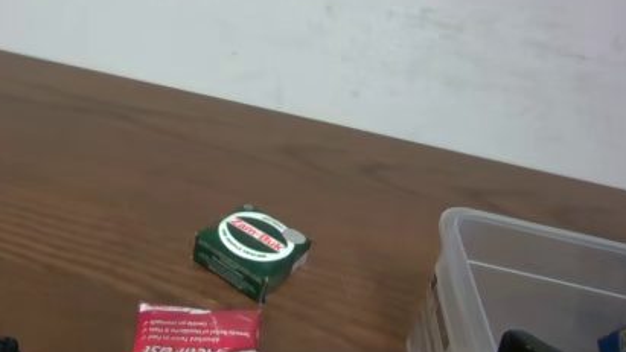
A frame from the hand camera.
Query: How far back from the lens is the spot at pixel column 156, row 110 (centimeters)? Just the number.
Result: 55.2
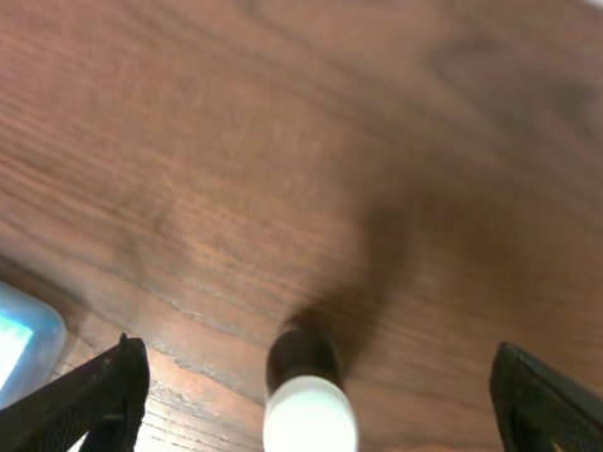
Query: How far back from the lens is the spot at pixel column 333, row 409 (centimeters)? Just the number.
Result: 12.8
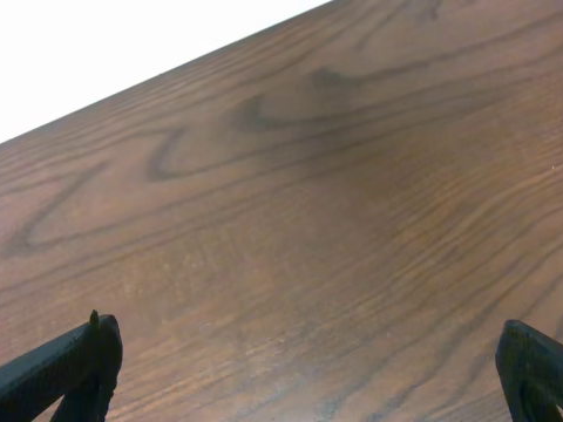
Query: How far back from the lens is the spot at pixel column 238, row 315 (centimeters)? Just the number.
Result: 29.4
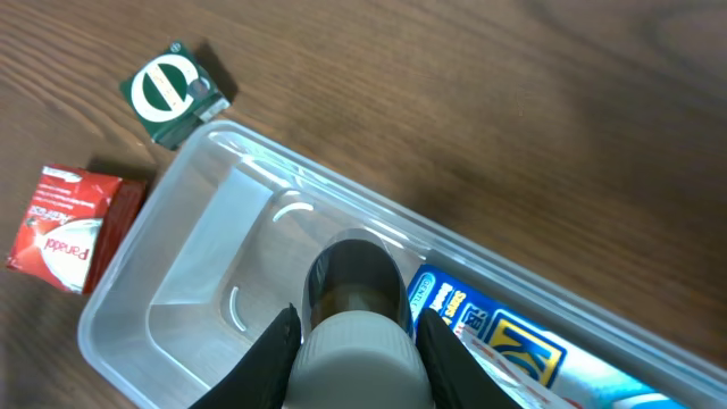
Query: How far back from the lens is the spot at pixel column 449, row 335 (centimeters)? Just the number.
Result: 7.7
